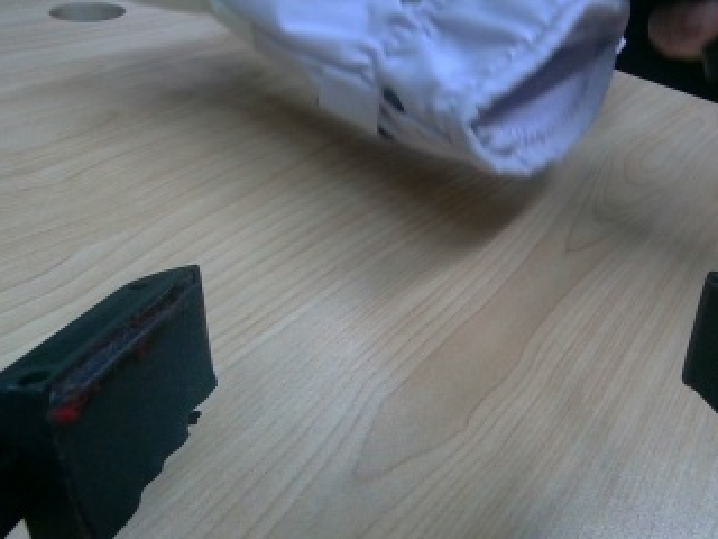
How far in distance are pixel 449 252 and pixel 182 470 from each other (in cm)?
12.0

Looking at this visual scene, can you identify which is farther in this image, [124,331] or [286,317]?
[286,317]

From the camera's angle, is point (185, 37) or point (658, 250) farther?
point (185, 37)

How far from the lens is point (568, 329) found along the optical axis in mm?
164

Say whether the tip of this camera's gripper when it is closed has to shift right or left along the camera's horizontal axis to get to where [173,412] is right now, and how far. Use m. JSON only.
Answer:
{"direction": "left", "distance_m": 0.049}

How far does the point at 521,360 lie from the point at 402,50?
11.1cm

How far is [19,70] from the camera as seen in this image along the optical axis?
0.294m

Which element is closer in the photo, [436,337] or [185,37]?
[436,337]

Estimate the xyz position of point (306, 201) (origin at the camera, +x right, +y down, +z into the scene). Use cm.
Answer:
(-2.2, -3.0, 21.4)

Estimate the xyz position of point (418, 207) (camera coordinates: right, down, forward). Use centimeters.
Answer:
(2.7, -2.7, 21.5)

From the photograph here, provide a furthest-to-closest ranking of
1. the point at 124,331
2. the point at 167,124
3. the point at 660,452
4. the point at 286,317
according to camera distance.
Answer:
the point at 167,124
the point at 286,317
the point at 660,452
the point at 124,331

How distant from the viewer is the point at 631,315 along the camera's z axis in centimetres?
17.1

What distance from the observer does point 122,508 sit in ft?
0.225

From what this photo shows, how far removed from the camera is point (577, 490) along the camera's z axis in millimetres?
122

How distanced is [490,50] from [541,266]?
0.276 feet

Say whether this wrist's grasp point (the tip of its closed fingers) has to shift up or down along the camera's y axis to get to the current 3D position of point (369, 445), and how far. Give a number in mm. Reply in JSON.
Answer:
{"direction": "down", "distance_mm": 41}

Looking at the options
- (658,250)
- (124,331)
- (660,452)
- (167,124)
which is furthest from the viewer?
(167,124)

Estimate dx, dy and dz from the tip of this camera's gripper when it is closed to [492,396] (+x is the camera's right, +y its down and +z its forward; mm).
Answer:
(20, 32, 32)

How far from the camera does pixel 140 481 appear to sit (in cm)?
7.2

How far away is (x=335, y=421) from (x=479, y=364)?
0.160 feet

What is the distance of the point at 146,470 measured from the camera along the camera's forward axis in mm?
74

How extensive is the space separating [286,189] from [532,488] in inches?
6.06

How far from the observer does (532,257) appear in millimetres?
193

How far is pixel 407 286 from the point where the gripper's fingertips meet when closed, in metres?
0.066

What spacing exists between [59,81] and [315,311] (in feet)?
0.749

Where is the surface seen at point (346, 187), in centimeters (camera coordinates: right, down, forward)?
(-0.5, -3.7, 22.4)

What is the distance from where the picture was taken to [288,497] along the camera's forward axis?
11.9 cm
